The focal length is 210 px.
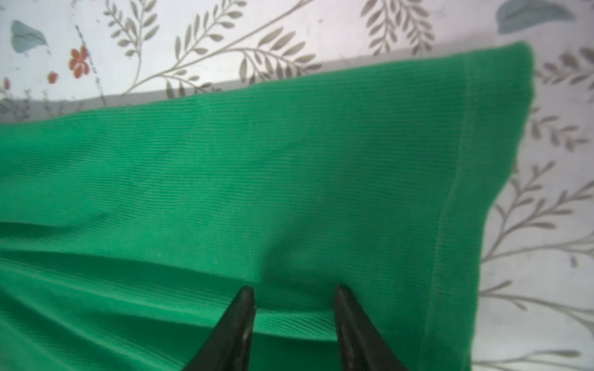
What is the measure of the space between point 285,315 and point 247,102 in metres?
0.09

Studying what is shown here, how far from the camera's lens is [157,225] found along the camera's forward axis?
0.11 m

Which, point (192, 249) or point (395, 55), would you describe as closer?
point (395, 55)

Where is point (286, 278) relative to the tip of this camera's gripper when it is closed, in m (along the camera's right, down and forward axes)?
(-0.003, -0.006, 0.005)

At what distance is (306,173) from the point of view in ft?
0.30

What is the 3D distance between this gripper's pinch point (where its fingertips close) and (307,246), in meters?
0.02

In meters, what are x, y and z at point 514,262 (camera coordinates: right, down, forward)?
(0.086, 0.030, 0.082)

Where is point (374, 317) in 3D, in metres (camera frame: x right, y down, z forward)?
(0.035, 0.057, 0.091)

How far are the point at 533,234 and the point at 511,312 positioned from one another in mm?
31

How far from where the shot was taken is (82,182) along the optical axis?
119 millimetres

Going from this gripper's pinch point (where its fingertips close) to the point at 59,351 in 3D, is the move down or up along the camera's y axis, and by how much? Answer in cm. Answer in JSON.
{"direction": "down", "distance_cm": 5.0}

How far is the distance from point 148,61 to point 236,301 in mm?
121

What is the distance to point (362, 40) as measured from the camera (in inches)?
3.40

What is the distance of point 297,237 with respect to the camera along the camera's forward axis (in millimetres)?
96

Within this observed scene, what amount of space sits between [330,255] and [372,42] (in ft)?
0.29

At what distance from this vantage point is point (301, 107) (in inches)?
3.51

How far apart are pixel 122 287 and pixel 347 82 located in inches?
6.01

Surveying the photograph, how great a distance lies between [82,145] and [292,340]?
150 mm

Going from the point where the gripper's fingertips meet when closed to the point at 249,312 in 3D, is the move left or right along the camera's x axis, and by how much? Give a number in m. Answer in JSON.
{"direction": "left", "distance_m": 0.018}

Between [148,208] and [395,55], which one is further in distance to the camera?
[148,208]

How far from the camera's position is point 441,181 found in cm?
8.1

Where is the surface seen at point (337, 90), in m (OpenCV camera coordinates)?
(0.017, -0.035, 0.086)

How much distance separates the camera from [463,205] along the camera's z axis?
8.1 cm

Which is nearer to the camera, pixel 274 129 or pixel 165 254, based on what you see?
pixel 274 129

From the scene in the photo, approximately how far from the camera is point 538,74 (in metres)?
0.07
